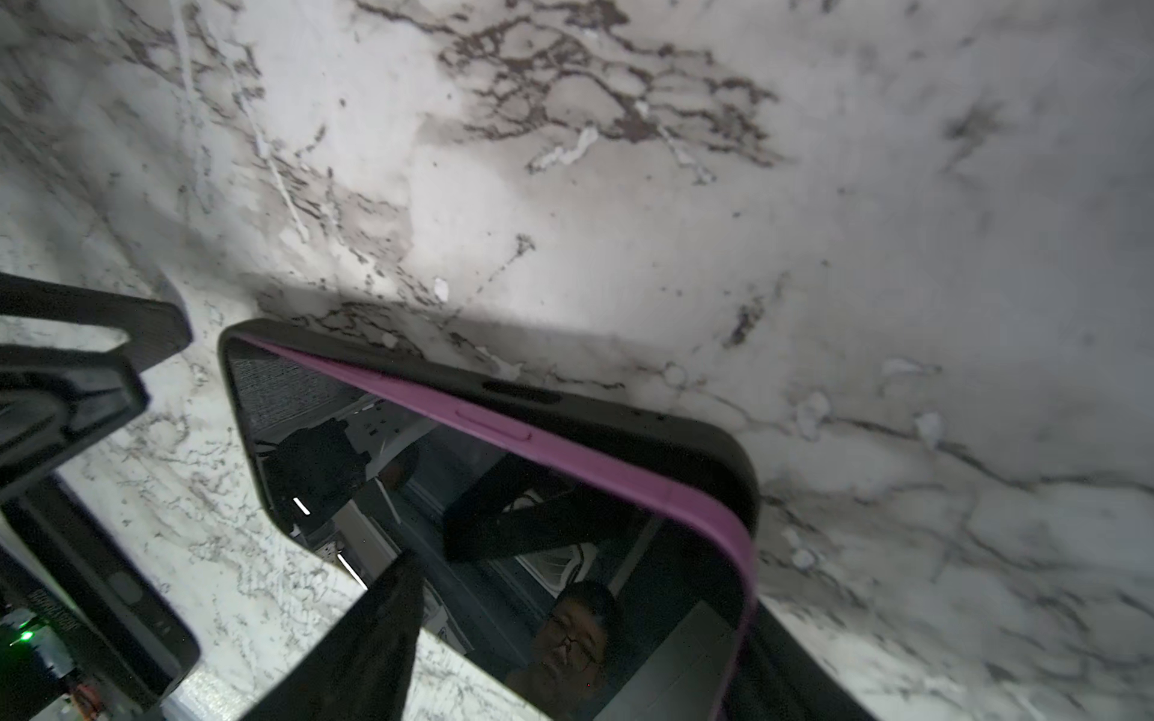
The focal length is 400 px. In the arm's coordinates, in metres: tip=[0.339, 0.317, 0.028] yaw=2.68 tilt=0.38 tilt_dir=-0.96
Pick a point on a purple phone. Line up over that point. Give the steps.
Purple phone: pixel (586, 564)
Spot straight below the gripper: (556, 577)
Error right in the picture ≈ 0.008 m
Error up in the picture ≈ 0.007 m
Picture right, in the arm's axes = (cos(yaw), sin(yaw)) = (cos(2.68), sin(2.68)) = (-0.895, 0.445)
Picture up, in the arm's axes = (-sin(yaw), cos(yaw)) = (-0.445, -0.895)
Move = error right × picture right + error up × picture up = 0.008 × (-0.895, 0.445) + 0.007 × (-0.445, -0.895) = (-0.010, -0.003) m
New position = tip + move = (0.339, 0.317) + (-0.010, -0.003) = (0.329, 0.314) m
Distance to move = √((-0.010)² + (-0.003)²) = 0.010 m
Lined up before moving (within 0.02 m)? 0.010 < 0.02, so yes
